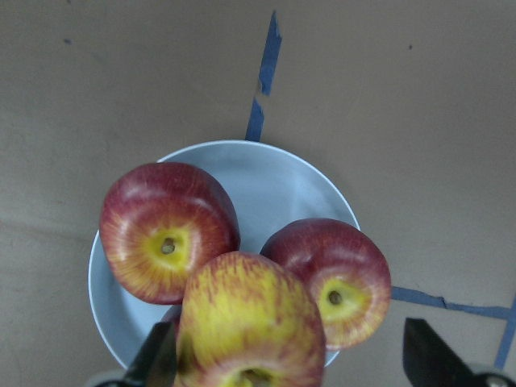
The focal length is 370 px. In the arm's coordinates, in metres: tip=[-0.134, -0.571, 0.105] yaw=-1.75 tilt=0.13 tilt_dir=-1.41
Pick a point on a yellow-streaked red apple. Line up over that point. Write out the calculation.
Yellow-streaked red apple: at (251, 332)
Spot straight below the gripper: (287, 329)
Gap right in the picture ≈ -0.017 m
Gap up in the picture ≈ 0.008 m
Picture right, in the arm's axes = (cos(yaw), sin(yaw)) = (cos(-1.75), sin(-1.75)) = (-0.178, -0.984)
Picture up, in the arm's axes = (-sin(yaw), cos(yaw)) = (0.984, -0.178)
Move = gap right · picture right + gap up · picture up = -0.017 · (-0.178, -0.984) + 0.008 · (0.984, -0.178) = (0.011, 0.015) m
Target = tip + move = (-0.134, -0.571) + (0.011, 0.015) = (-0.123, -0.556) m
Distance to move = √(0.011² + 0.015²) = 0.019 m
Lined up already (within 0.02 m)? 0.019 < 0.02, so yes
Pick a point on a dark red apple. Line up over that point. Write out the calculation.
Dark red apple: at (343, 268)
Spot straight below the gripper: (287, 329)
Gap right in the picture ≈ 0.038 m
Gap up in the picture ≈ 0.015 m
Picture right, in the arm's axes = (cos(yaw), sin(yaw)) = (cos(-1.75), sin(-1.75)) = (-0.178, -0.984)
Picture up, in the arm's axes = (-sin(yaw), cos(yaw)) = (0.984, -0.178)
Move = gap right · picture right + gap up · picture up = 0.038 · (-0.178, -0.984) + 0.015 · (0.984, -0.178) = (0.008, -0.040) m
Target = tip + move = (-0.134, -0.571) + (0.008, -0.040) = (-0.126, -0.611) m
Distance to move = √(0.008² + (-0.040)²) = 0.041 m
Lined up already (within 0.02 m)? 0.041 ≥ 0.02, so no
